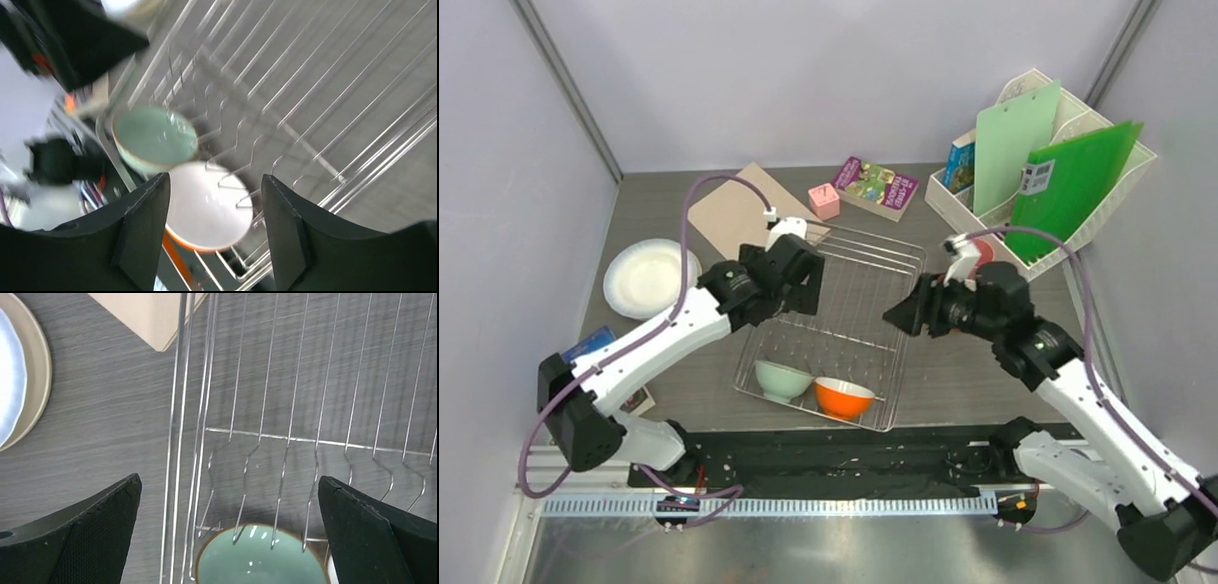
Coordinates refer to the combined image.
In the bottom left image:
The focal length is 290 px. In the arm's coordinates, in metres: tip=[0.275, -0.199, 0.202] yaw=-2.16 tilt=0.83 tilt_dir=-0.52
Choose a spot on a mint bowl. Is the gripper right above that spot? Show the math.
Mint bowl: at (261, 576)
Spot straight below the gripper: (246, 452)
Error right in the picture ≈ 0.017 m
Error up in the picture ≈ -0.114 m
Picture right, in the arm's axes = (cos(yaw), sin(yaw)) = (cos(-2.16), sin(-2.16)) = (-0.556, -0.831)
Picture up, in the arm's axes = (-sin(yaw), cos(yaw)) = (0.831, -0.556)
Move = error right * picture right + error up * picture up = 0.017 * (-0.556, -0.831) + (-0.114) * (0.831, -0.556) = (-0.104, 0.049) m
Target = tip + move = (0.275, -0.199) + (-0.104, 0.049) = (0.171, -0.150) m
Length of the move = sqrt((-0.104)^2 + 0.049^2) = 0.115 m
Lined up (within 0.02 m)? 0.115 >= 0.02, so no
